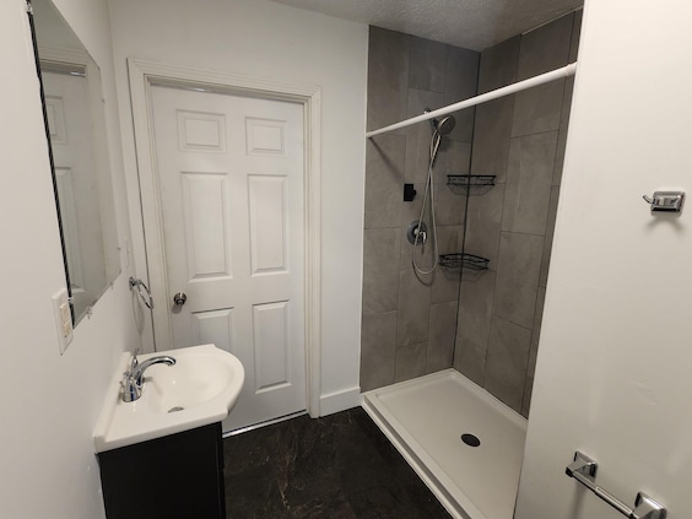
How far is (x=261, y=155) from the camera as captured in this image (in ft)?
5.70

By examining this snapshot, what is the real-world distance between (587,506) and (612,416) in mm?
274

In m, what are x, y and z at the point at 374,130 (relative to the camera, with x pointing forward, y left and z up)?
(1.90, -0.16, 0.75)

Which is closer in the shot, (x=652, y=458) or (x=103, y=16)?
(x=652, y=458)

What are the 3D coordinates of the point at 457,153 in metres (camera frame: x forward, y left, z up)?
(2.20, -0.74, 0.71)

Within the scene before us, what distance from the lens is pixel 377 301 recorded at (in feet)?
7.04

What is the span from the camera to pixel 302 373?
2.10 metres

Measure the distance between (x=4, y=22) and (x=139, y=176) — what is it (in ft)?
3.36

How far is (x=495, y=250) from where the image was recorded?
214cm

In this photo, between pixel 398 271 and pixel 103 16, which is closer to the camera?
pixel 103 16

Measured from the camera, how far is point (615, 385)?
76cm

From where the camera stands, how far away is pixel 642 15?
2.24 ft

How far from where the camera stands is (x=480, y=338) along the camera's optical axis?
7.56 feet

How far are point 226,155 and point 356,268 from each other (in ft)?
3.24

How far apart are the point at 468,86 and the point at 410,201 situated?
2.83ft

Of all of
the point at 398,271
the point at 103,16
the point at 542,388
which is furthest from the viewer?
the point at 398,271

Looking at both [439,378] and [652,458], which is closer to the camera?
[652,458]

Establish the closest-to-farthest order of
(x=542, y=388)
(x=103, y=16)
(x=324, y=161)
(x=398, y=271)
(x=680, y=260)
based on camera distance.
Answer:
1. (x=680, y=260)
2. (x=542, y=388)
3. (x=103, y=16)
4. (x=324, y=161)
5. (x=398, y=271)

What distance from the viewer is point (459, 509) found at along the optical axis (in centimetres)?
151

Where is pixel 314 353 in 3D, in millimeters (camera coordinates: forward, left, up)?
(2018, 201, -590)

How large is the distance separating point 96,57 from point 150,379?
1185 mm

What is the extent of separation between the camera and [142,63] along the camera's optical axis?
1378mm

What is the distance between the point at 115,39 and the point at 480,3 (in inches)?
66.4
